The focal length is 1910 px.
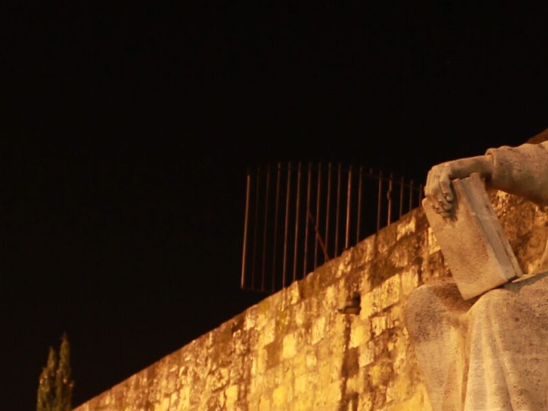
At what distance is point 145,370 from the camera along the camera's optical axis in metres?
11.3

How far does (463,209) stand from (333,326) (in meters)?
5.37

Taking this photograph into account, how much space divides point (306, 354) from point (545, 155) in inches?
222

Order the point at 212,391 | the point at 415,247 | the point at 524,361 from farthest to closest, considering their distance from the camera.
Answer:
the point at 212,391 > the point at 415,247 > the point at 524,361

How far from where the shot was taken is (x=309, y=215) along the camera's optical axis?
10265 mm

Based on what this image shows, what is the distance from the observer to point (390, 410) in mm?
8261

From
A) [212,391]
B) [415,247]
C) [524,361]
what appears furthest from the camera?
[212,391]

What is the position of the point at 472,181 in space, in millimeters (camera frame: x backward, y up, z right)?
(-3619, 46, 375)

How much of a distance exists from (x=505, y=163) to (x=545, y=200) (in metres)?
0.12

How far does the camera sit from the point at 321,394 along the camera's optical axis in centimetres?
900

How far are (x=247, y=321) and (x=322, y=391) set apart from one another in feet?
3.56

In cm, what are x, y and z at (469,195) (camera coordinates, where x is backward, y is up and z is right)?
(-361, 2, 37)

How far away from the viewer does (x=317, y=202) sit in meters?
10.3

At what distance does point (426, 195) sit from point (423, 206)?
0.23 feet

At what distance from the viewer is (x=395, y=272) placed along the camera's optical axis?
837 cm

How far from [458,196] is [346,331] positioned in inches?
207

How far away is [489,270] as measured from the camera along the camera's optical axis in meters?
3.62

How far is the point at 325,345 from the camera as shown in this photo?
9018 millimetres

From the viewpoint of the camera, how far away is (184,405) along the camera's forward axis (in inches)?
418

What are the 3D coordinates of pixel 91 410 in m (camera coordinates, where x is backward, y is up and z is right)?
(-12.15, -1.30, -1.16)

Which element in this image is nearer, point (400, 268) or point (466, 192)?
point (466, 192)
